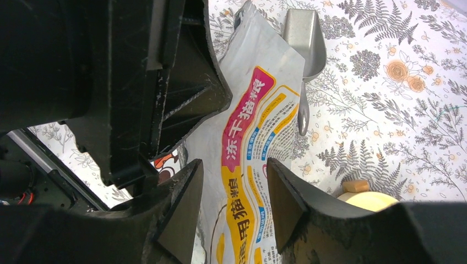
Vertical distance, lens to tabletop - 413 mm
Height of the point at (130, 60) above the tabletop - 357 mm
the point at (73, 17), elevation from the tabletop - 363 mm
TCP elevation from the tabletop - 262 mm
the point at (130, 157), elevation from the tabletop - 331 mm
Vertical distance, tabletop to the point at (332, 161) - 0 mm
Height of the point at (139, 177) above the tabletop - 327 mm
